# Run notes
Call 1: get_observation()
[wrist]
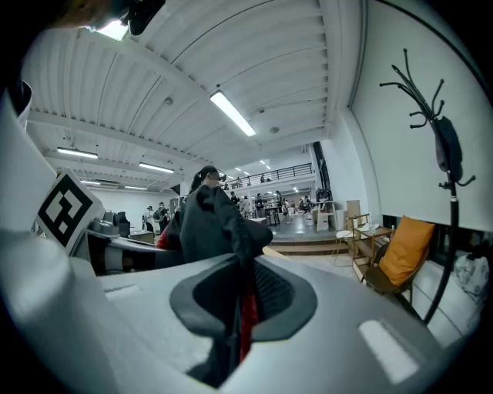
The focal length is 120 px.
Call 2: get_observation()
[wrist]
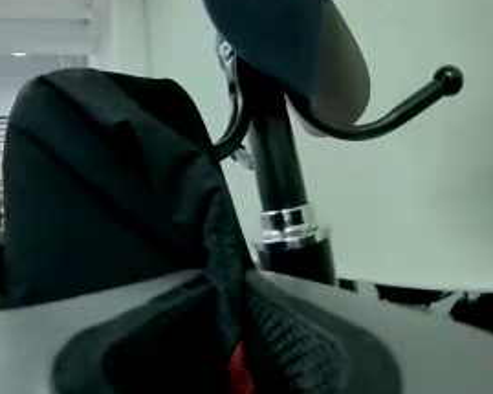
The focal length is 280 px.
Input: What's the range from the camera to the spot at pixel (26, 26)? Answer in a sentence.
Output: In camera coordinates, the spot at pixel (26, 26) has a depth of 6.2 feet.
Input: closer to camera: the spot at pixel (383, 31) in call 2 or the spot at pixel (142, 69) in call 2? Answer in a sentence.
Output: Between the spot at pixel (383, 31) in call 2 and the spot at pixel (142, 69) in call 2, the one more in the foreground is the spot at pixel (383, 31) in call 2.
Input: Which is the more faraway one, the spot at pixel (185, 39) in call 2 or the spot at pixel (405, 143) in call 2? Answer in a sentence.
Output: Of the two, the spot at pixel (185, 39) in call 2 and the spot at pixel (405, 143) in call 2, the farther is the spot at pixel (185, 39) in call 2.
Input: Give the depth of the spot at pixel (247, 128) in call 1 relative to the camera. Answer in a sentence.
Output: The photo places the spot at pixel (247, 128) in call 1 at a depth of 6.4 feet.
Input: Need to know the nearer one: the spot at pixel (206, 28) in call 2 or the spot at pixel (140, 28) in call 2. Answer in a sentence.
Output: Between the spot at pixel (140, 28) in call 2 and the spot at pixel (206, 28) in call 2, the nearer to the camera turns out to be the spot at pixel (206, 28) in call 2.
